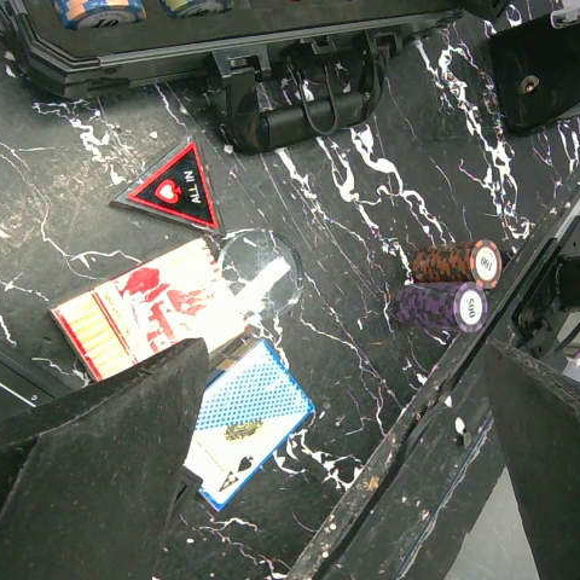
Which way should the end effector shift to line up with the red triangle marker at (173, 192), left or right? left
What's the forward offset of the red triangle marker at (173, 192) from the fingertips along the tool axis? approx. 6.0 inches
